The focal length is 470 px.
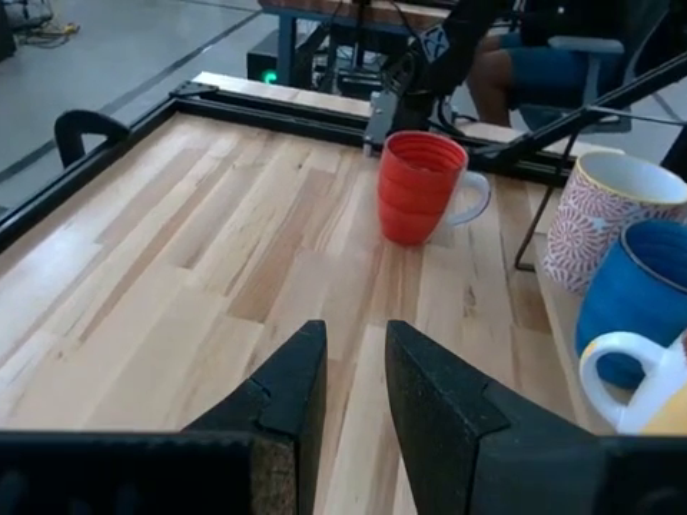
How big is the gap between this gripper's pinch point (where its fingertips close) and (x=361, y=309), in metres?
0.34

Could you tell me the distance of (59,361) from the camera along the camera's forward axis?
0.35 metres

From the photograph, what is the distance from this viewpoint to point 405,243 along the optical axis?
525mm

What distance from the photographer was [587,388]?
11.70 inches

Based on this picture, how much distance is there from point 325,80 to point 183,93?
1.82 m

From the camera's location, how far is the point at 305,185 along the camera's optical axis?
0.60 m

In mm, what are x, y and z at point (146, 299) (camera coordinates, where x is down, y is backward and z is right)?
(39, -415, -181)

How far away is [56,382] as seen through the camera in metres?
0.34

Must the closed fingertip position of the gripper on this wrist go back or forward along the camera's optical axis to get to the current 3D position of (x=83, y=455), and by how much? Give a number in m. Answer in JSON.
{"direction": "back", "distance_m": 0.075}

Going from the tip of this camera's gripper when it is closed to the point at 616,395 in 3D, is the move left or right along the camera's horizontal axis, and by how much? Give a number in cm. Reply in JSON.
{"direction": "right", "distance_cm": 19.5}

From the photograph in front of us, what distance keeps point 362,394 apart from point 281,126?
18.65 inches

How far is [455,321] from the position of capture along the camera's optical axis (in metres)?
0.45

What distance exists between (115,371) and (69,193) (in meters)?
0.27

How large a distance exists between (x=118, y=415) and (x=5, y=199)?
201.0cm

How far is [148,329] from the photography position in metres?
0.39

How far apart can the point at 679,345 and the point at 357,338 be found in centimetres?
23.5

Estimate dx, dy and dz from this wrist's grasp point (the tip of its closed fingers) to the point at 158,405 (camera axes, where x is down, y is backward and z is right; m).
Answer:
(0.091, -0.227, -0.143)

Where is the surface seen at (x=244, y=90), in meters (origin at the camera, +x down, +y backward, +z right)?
(-0.290, -0.798, -0.174)

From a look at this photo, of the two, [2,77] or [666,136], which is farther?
[2,77]

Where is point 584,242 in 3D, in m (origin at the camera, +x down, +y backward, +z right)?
(-0.013, -0.397, 0.201)

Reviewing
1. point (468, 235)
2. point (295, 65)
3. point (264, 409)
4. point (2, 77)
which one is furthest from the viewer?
point (2, 77)

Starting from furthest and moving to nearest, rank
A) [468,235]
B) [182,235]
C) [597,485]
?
[468,235]
[182,235]
[597,485]

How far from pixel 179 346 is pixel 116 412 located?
0.07 meters

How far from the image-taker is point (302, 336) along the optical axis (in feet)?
0.30

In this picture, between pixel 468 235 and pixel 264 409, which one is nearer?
pixel 264 409

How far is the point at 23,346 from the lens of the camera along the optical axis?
1.178ft

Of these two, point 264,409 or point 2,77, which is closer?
point 264,409
